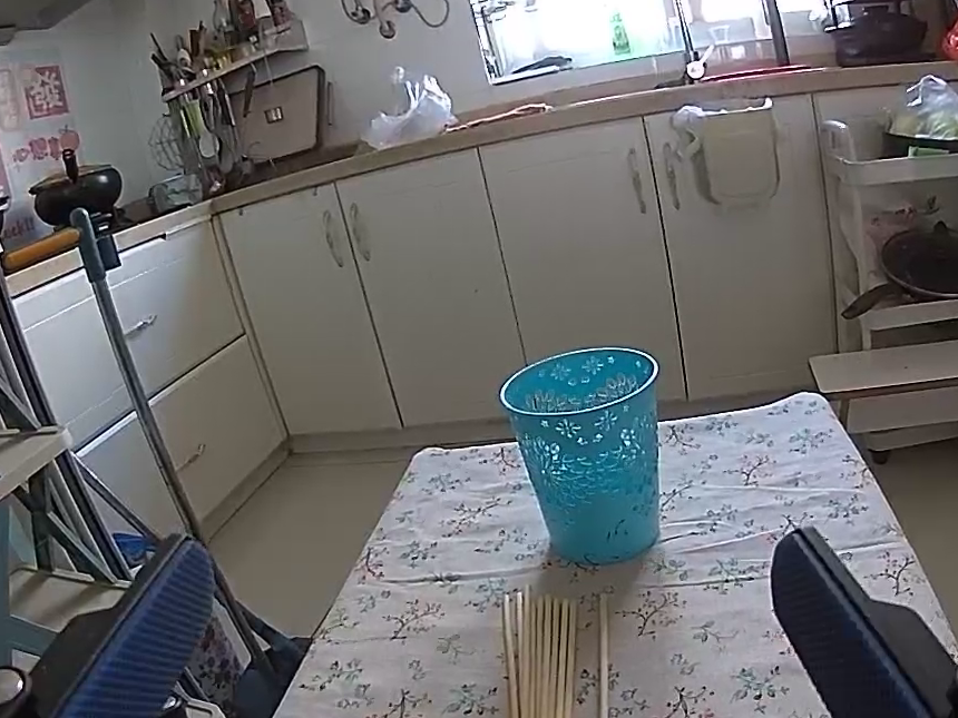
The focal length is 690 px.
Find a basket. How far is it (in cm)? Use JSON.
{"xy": [570, 446], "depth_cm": 53.3}
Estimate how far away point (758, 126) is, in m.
1.201
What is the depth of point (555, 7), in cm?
185.5
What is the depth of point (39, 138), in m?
1.680
